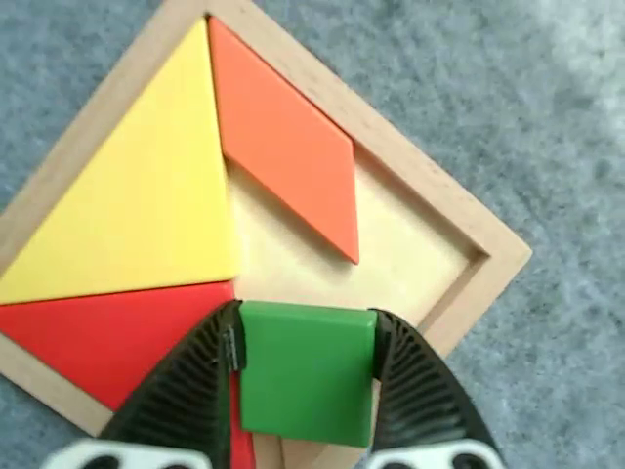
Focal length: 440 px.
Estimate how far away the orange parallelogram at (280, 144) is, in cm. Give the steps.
Actual span ≈ 2.5 cm
Edges: (252, 176), (315, 106)
Span in the image = √((315 − 252)² + (176 − 106)²) = 94 px
Depth = focal length × actual span / span in the image = 440 × 2.5 / 94 = 11.7 cm
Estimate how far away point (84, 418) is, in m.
0.124
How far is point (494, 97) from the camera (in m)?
0.131
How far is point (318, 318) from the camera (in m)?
0.110
